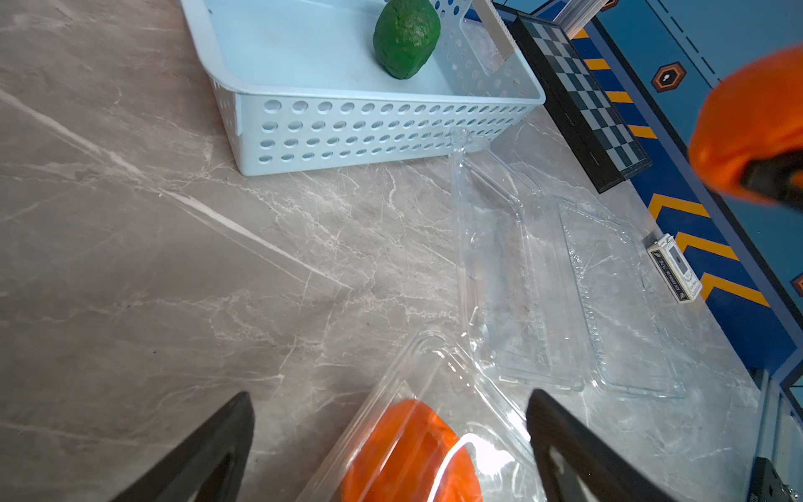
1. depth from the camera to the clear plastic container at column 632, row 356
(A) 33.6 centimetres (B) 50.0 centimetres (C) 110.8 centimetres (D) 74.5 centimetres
(A)
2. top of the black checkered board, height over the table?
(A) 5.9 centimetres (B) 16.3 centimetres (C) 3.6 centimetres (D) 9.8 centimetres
(C)
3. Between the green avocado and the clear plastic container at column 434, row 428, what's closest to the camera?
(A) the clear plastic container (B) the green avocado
(A)
